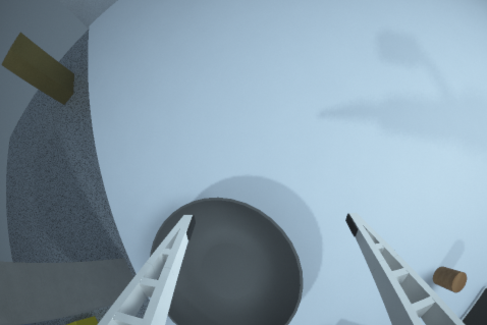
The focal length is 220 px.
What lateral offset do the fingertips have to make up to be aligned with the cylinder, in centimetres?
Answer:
right by 21.5
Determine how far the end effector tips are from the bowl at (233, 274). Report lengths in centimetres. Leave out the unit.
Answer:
18.3
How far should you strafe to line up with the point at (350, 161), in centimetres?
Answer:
right by 11.3
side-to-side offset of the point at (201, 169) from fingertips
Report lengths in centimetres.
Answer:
left by 8.5
